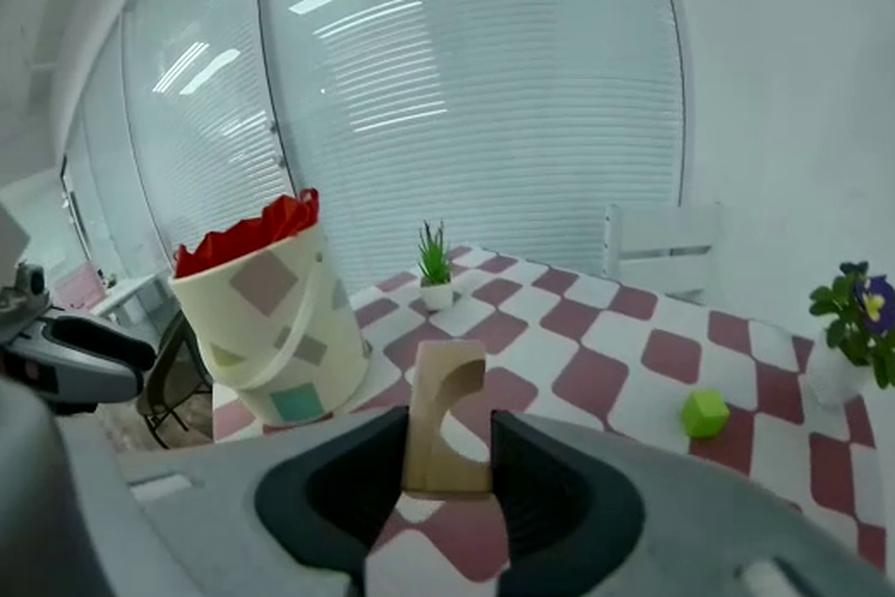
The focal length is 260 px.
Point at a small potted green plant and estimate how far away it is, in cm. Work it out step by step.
Pixel: (434, 254)
Edges: (436, 230), (436, 309)
Size in pixels = 309 - 230 = 79 px
True size ≈ 12.4 cm
Distance = focal length · true size / size in pixels = 260 · 12.4 / 79 = 40.8 cm
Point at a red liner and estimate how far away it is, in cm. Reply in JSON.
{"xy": [256, 234], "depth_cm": 28.8}
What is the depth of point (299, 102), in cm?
57.8
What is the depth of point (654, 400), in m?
0.210
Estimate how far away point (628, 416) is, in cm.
20.4
